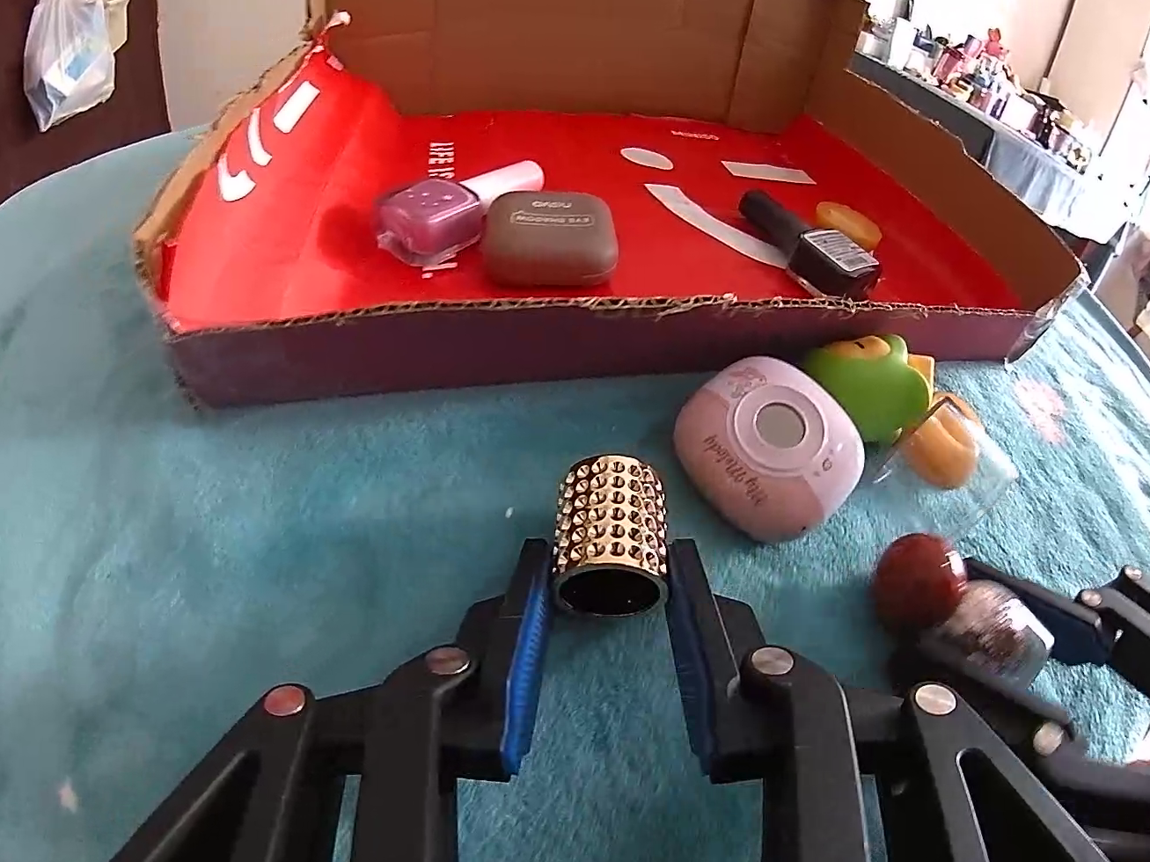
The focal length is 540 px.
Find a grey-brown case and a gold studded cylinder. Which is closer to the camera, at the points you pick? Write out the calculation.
Grey-brown case: at (548, 235), depth ~ 18.5 cm
Gold studded cylinder: at (611, 525), depth ~ 11.1 cm
Compare the depths: 11.1 < 18.5
Closer: gold studded cylinder
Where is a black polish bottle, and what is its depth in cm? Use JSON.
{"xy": [822, 244], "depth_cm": 21.6}
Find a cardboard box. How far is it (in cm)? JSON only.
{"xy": [575, 310], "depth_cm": 13.1}
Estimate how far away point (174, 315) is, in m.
0.108
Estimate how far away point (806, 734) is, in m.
0.061
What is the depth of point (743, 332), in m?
0.154
